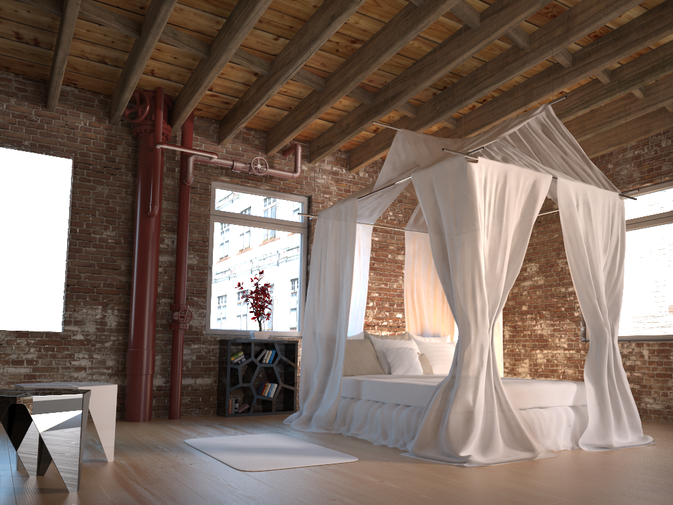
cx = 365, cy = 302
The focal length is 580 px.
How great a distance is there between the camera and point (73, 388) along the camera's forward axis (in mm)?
3466

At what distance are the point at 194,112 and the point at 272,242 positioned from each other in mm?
1711

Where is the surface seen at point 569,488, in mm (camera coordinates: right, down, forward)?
(1102, 998, 3119)

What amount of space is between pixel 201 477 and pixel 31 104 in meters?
4.50

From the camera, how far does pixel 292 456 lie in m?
3.90

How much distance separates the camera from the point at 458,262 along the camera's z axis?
4.06m

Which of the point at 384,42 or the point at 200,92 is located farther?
the point at 200,92

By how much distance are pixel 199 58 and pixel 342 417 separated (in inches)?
141

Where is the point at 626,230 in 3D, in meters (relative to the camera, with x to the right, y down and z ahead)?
(3.13, -0.86, 6.94)

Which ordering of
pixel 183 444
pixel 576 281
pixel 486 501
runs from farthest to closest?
1. pixel 576 281
2. pixel 183 444
3. pixel 486 501

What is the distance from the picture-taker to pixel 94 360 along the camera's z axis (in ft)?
19.3

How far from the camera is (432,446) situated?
13.0 feet

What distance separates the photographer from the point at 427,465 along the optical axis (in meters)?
3.69

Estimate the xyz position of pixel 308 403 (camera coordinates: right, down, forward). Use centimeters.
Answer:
(-53, 94, 542)

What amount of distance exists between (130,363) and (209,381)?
3.12 ft

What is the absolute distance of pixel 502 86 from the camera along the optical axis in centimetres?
603

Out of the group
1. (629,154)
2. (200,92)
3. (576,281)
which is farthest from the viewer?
(629,154)

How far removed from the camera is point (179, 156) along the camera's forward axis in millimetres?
6468

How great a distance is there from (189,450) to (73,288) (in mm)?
2629

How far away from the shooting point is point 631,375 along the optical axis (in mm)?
6685

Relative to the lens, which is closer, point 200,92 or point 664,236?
point 200,92

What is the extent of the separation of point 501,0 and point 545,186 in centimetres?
154
